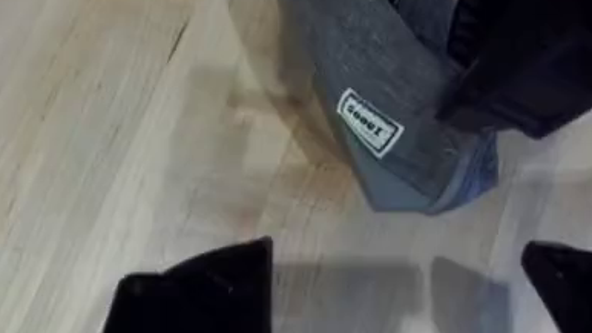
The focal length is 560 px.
Q1. What depth does the camera see the bag seen at (378,97) at?
A. 28.6 cm B. 66.7 cm C. 18.7 cm D. 43.6 cm
A1. A. 28.6 cm

Q2. which is deeper the surface at (513,45) or the surface at (28,17)
A. the surface at (513,45) B. the surface at (28,17)
A2. B. the surface at (28,17)

Q3. What depth would a depth sensor at the camera report for the surface at (172,28)?
A. 36.8 cm B. 24.0 cm C. 86.3 cm D. 56.3 cm
A3. A. 36.8 cm

Q4. Straight-line distance, the bag seen at (378,97) to the surface at (68,108)?
A. 19.5 cm B. 13.6 cm C. 27.9 cm
A4. A. 19.5 cm

Q5. Depth estimate for the surface at (476,39), please.
A. 16.2 cm B. 9.7 cm C. 27.0 cm D. 5.9 cm
A5. C. 27.0 cm

Q6. Now find how far the surface at (172,28) is from the surface at (286,49).
A. 7.5 cm B. 28.0 cm C. 14.5 cm D. 3.9 cm
A6. A. 7.5 cm

